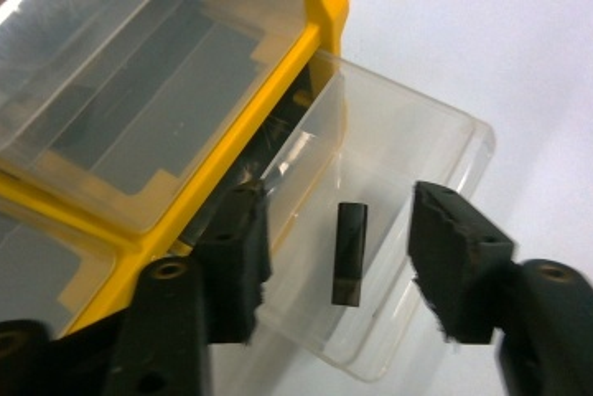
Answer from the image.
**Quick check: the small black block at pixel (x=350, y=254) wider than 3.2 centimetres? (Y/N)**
N

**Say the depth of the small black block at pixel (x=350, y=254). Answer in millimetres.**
206

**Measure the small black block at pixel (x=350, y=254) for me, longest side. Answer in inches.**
2.3

